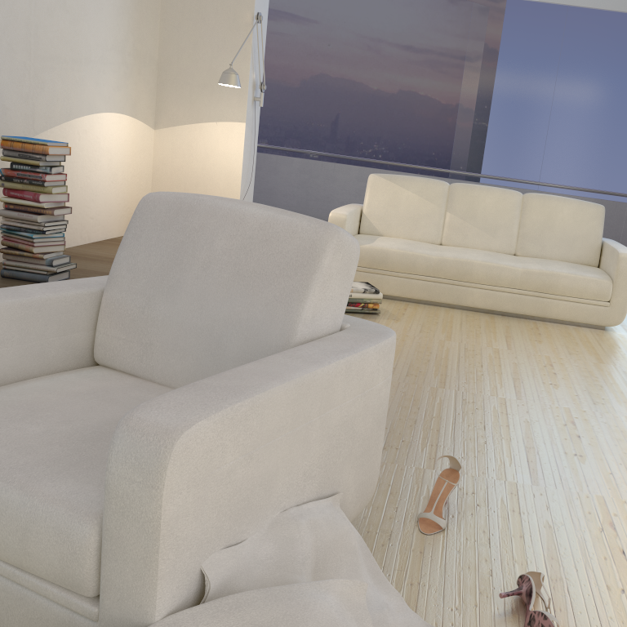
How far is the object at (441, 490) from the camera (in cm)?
215.1
